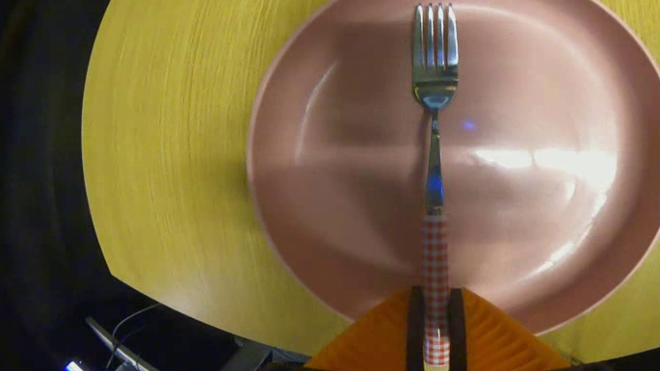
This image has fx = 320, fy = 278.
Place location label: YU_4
Which of the pink plate located at x=359, y=100 and the yellow wooden table located at x=185, y=100 is at the greater distance from the camera? Tell me briefly.
Answer: The yellow wooden table.
Estimate the distance from the camera to the steel fork located at x=433, y=100. Tell me briefly.
Answer: About 5.2 inches.
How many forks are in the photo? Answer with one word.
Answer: One
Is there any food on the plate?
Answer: No, there is no food on the plate.
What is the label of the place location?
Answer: The place location label is YU_4.
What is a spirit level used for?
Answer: A spirit level is used to check whether a surface is perfectly horizontal or vertical.
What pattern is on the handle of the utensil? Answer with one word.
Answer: Checkered
